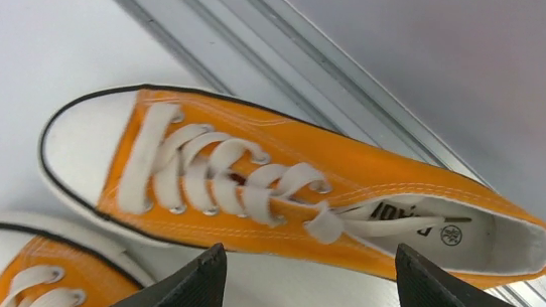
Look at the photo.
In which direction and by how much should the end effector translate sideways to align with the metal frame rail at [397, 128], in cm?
right: 5.3 centimetres
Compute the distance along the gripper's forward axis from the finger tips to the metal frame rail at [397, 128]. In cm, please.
approx. 10.6 centimetres
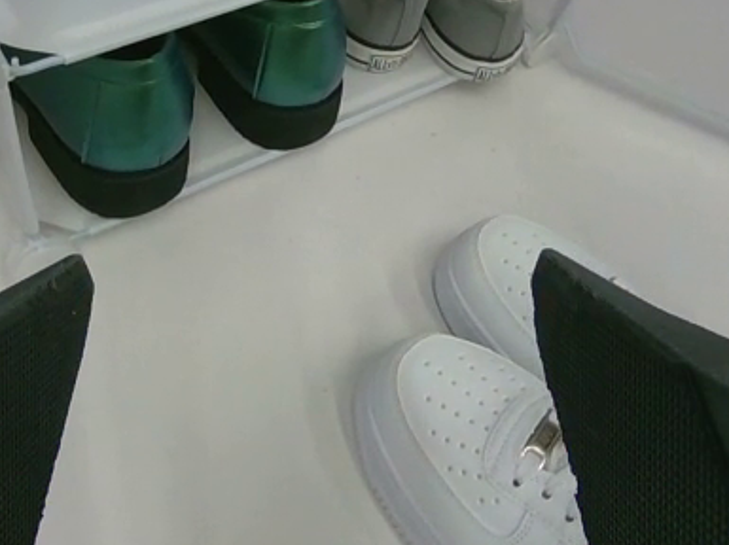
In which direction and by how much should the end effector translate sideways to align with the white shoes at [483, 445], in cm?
right: 8.1 centimetres
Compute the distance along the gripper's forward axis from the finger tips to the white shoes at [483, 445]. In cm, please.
approx. 4.1 centimetres
